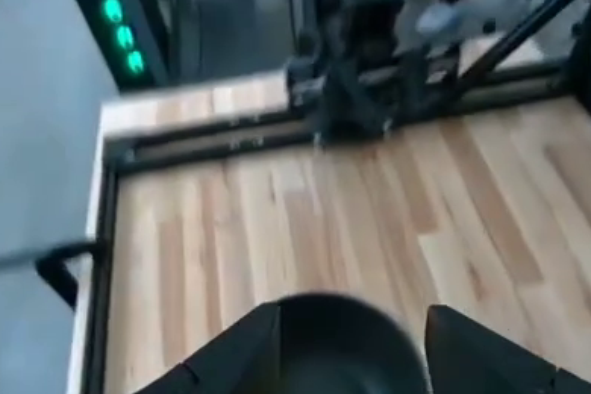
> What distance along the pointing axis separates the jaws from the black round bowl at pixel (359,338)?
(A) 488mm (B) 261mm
(B)
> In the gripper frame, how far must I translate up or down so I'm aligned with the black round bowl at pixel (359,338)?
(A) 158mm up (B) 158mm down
(B)
